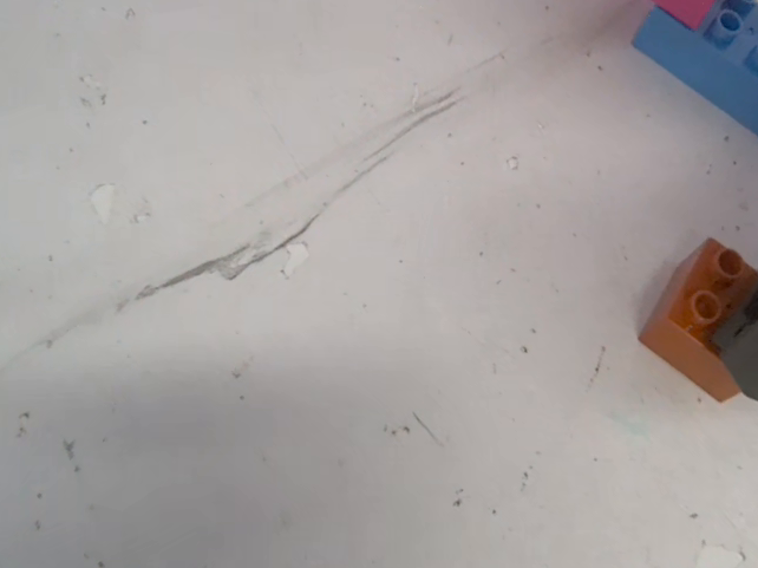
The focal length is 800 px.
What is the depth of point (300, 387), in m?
0.217
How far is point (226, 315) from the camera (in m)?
0.220
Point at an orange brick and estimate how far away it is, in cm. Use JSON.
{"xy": [717, 281], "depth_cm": 23.3}
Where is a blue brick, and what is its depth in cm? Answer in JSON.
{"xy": [749, 60], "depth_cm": 26.3}
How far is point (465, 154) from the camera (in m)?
0.253
